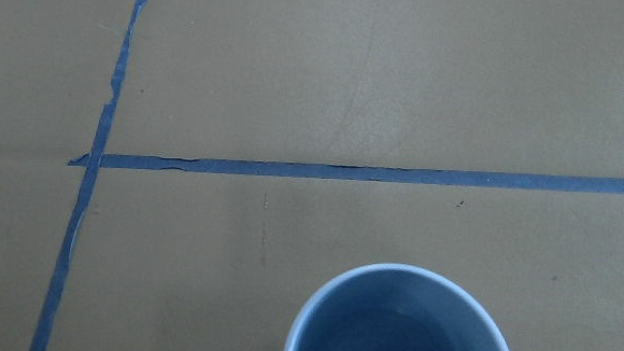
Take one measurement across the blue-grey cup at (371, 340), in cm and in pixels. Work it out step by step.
Physical size ≈ 7.5 cm
Edges: (287, 340), (504, 340)
Size in the image = 504 - 287 = 217 px
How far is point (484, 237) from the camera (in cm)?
29.6
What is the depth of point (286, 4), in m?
0.392
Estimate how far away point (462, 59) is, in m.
0.355
